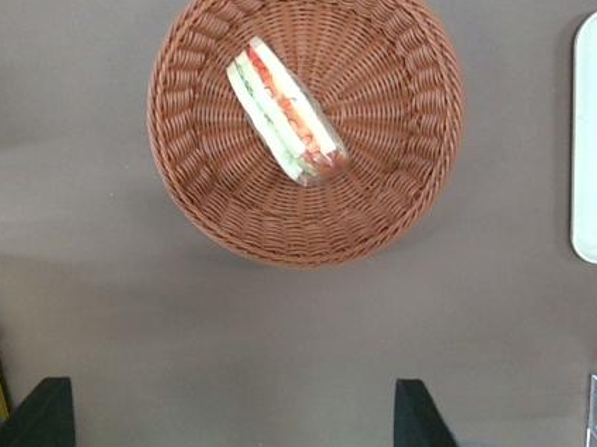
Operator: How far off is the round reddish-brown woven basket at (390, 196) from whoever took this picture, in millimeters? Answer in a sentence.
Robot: It's about 557 mm away.
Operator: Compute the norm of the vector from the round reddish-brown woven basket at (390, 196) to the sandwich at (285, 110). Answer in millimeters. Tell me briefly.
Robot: roughly 157 mm
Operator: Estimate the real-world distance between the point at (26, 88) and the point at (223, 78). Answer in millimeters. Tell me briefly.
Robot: About 206 mm apart.
